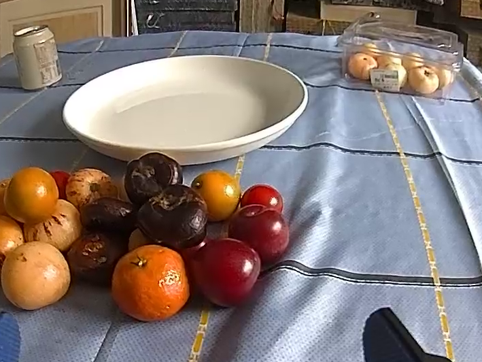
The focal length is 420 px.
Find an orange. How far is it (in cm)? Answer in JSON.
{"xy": [149, 287], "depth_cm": 22.6}
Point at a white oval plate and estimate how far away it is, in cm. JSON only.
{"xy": [198, 109], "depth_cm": 46.6}
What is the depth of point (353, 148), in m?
0.39
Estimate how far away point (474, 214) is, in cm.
29.0
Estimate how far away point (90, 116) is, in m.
0.45
